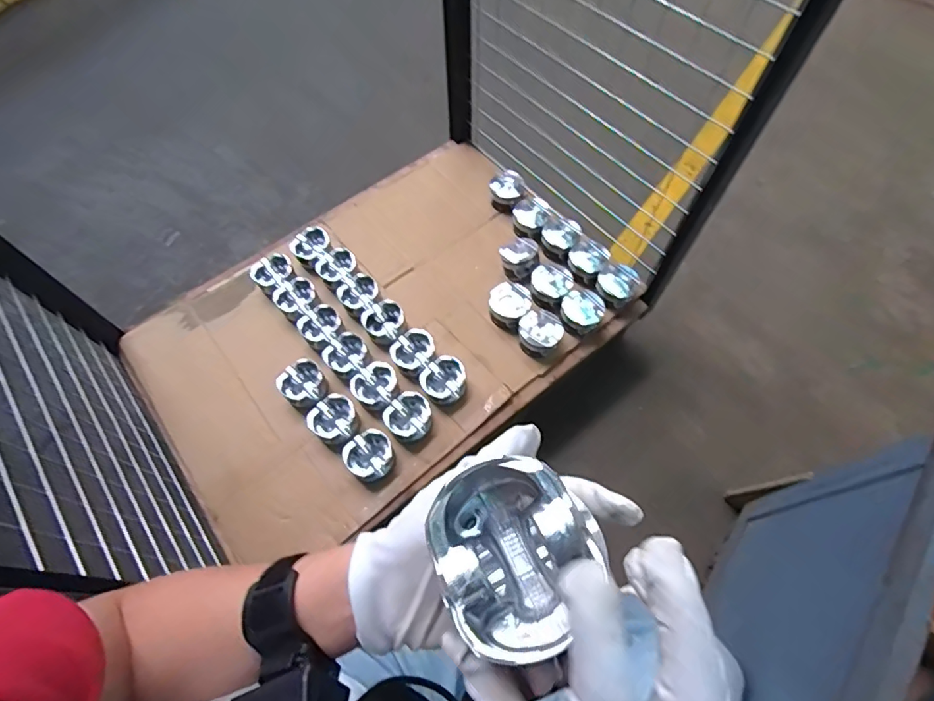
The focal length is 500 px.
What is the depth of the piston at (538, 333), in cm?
103.9
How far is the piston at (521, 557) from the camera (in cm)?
24.2
